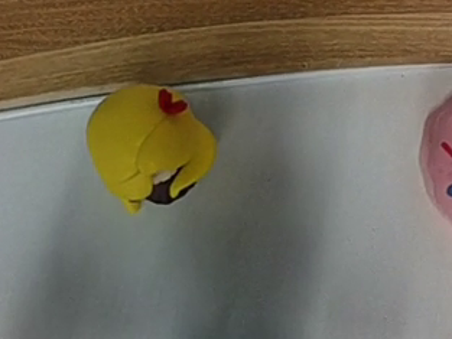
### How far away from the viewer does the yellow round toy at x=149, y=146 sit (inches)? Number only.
5.5

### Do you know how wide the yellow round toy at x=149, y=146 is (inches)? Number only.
1.3

